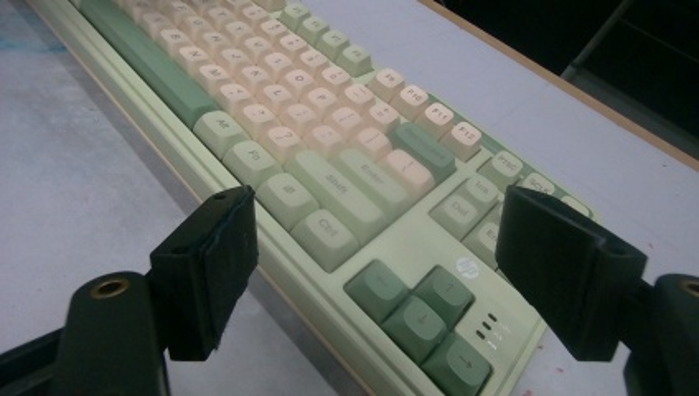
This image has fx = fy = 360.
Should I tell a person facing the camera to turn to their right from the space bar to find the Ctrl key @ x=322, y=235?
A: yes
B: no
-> B
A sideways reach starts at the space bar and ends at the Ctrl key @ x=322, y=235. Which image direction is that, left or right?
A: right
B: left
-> A
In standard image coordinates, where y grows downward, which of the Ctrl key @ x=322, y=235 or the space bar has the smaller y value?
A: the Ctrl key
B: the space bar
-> B
